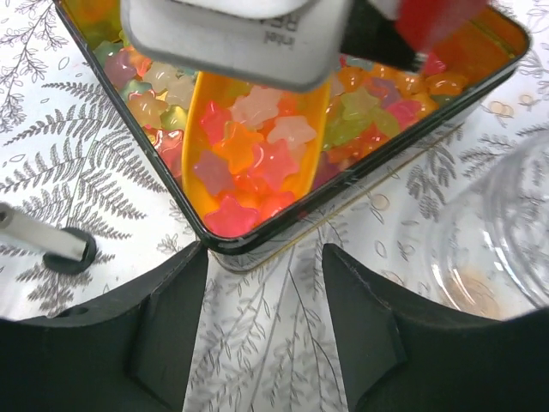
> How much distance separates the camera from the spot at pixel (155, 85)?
19.1 cm.
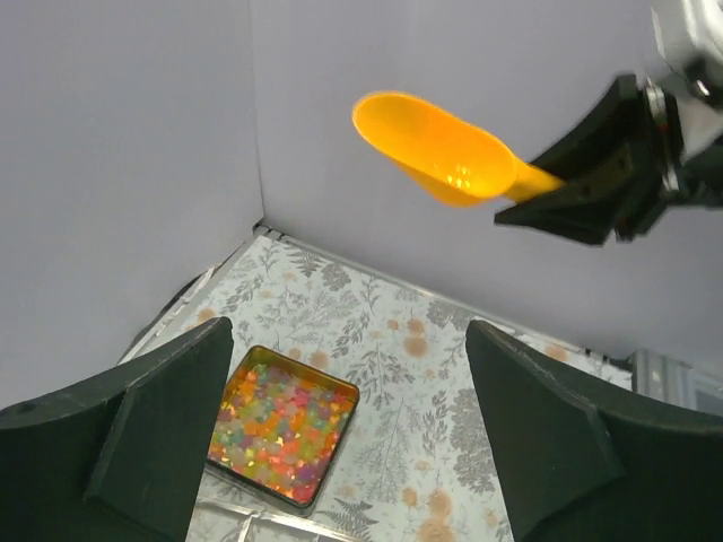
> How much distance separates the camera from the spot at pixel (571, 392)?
8.4 cm.
